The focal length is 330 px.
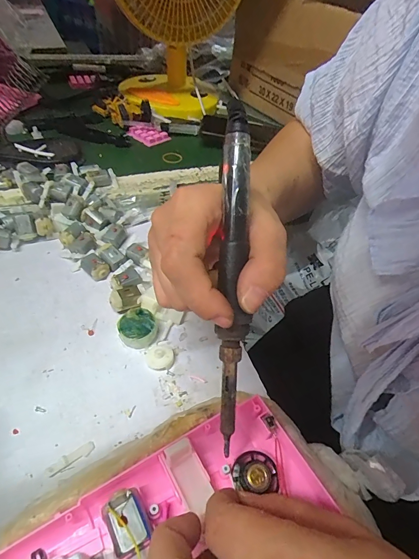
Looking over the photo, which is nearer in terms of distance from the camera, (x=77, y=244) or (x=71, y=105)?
(x=77, y=244)

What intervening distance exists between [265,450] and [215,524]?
2.85 inches

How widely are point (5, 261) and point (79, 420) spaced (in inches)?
7.72

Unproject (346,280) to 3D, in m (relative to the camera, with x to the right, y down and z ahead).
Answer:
(0.103, 0.001, 0.250)

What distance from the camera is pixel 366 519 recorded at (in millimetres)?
195

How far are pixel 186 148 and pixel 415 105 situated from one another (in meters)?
0.40

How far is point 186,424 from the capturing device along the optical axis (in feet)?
0.69

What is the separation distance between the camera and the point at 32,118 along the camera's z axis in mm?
529

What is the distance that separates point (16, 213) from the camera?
13.87 inches

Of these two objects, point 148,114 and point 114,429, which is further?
point 148,114

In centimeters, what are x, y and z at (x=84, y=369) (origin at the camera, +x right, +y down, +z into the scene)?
(-10.2, 7.3, 27.1)

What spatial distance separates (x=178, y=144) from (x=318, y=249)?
1.332ft

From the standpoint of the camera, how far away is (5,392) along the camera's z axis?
25.4 centimetres

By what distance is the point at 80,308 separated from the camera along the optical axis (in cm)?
31.2

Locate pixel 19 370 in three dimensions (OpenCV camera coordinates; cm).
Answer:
(-15.3, 7.3, 26.7)

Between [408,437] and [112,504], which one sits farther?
[408,437]

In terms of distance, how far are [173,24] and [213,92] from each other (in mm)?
170

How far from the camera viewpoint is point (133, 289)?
0.31 metres

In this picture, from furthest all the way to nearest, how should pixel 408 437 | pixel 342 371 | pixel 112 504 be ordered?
1. pixel 342 371
2. pixel 408 437
3. pixel 112 504

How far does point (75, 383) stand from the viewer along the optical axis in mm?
262

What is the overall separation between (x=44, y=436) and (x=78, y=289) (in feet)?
0.45

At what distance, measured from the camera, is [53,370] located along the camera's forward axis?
0.879ft

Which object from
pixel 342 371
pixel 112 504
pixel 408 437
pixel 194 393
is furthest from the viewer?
pixel 342 371
